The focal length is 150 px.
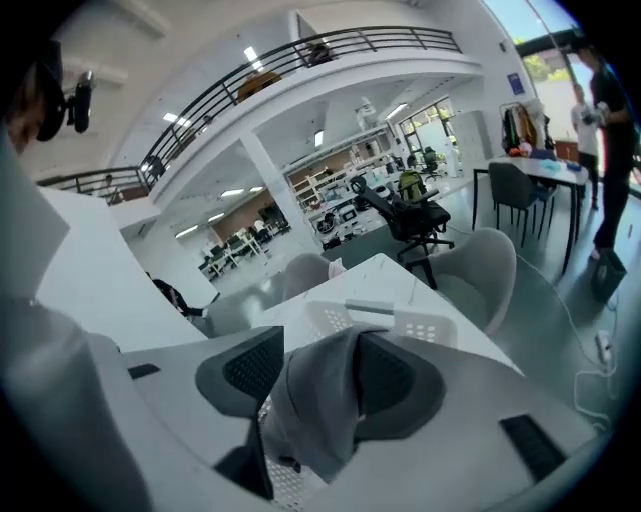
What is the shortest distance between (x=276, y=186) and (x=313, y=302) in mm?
2379

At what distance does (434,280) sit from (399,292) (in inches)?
17.36

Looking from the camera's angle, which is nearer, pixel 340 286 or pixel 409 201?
pixel 340 286

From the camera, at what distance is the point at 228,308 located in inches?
122.02

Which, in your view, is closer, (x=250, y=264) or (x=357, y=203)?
(x=357, y=203)

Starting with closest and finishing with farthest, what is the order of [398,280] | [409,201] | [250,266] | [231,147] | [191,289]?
[398,280], [409,201], [231,147], [191,289], [250,266]

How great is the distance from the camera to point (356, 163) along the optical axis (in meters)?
2.187

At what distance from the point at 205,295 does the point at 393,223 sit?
5065 mm

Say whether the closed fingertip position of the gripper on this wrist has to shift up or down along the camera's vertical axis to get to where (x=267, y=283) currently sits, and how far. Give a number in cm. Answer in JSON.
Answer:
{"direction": "down", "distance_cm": 61.8}

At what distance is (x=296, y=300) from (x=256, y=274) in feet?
12.599

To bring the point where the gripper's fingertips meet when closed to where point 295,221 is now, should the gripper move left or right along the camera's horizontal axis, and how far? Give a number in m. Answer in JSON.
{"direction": "left", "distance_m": 0.380}

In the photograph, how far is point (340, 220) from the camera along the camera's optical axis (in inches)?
103.02

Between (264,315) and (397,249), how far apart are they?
6.141 ft

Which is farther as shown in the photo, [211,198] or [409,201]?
[211,198]

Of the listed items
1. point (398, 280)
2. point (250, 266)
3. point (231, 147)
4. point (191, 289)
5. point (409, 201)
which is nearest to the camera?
point (398, 280)

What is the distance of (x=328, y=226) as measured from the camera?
2.588m

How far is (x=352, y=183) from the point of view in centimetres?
146.1

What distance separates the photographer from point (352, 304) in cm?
24.1

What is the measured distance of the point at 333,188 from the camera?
2.337 metres

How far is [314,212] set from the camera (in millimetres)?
2462

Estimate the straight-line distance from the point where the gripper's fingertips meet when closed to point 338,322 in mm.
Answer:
208

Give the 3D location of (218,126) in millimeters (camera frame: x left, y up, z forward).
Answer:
(1523, 1946, 1642)

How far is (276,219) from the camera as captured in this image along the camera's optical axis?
6.249m

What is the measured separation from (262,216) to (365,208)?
480.2cm

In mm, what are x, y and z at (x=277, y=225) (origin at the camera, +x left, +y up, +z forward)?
(1768, 1229, 6361)

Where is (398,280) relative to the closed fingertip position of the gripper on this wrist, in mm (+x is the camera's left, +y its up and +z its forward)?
(-292, -43, 399)

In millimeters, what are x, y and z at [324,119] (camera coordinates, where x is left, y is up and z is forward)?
(-115, 3002, 2722)
